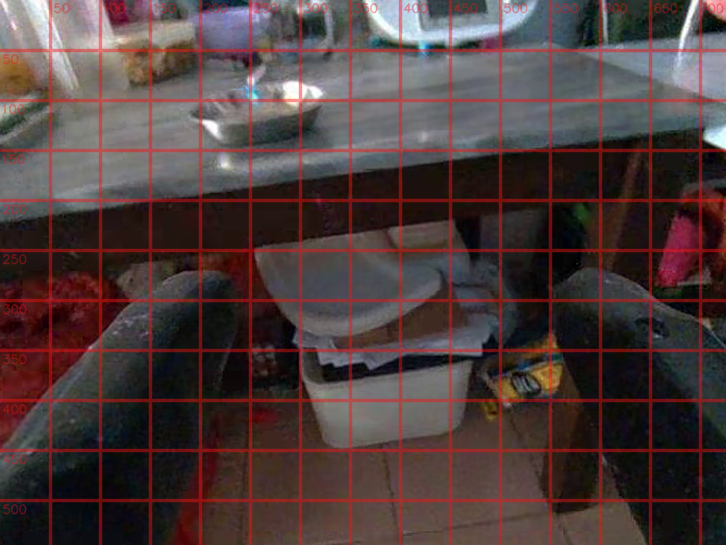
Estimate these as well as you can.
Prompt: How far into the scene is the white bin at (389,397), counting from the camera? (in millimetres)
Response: 937 mm

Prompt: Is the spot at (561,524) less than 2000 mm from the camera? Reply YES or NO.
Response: YES

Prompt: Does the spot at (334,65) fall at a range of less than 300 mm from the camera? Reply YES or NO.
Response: NO

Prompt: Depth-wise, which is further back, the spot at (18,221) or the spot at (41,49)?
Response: The spot at (41,49)

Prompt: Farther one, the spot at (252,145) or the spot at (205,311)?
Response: The spot at (252,145)

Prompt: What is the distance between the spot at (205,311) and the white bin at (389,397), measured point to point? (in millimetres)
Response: 885 mm

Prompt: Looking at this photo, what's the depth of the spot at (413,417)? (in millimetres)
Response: 986 mm

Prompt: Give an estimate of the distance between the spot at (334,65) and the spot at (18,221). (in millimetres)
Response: 433 mm

